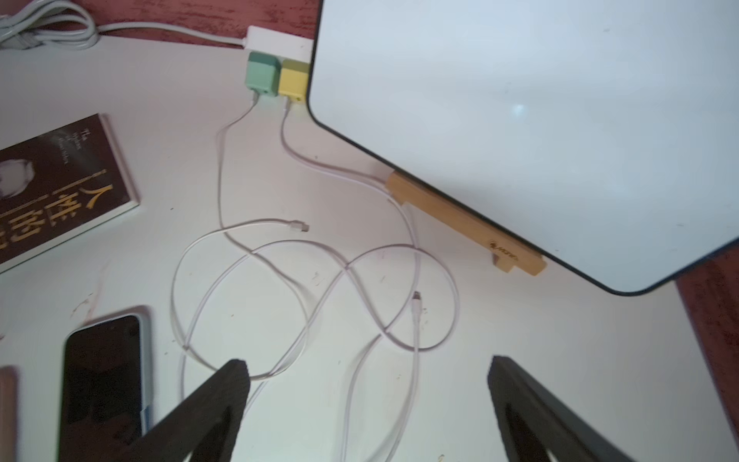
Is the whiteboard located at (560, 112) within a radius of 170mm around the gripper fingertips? no
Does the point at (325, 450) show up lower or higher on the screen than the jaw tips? lower
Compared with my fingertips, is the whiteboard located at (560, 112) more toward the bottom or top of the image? top
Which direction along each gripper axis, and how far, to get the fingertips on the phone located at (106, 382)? left 257mm, down 154mm and forward 100mm
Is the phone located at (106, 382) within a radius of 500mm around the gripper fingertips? yes
